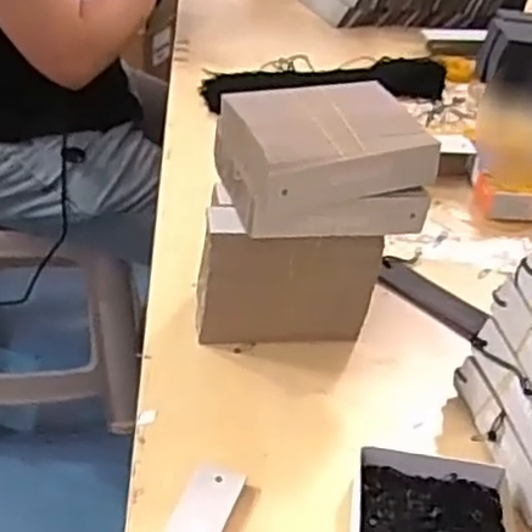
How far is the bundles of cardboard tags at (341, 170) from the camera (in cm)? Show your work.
Edge pixels: (214, 161), (439, 161)
True span ≈ 16.2 cm
Span in the image = 439 - 214 = 225 px
Focal length ≈ 810 px
Distance = focal length * true span / span in the image = 810 * 16.2 / 225 = 58.3 cm
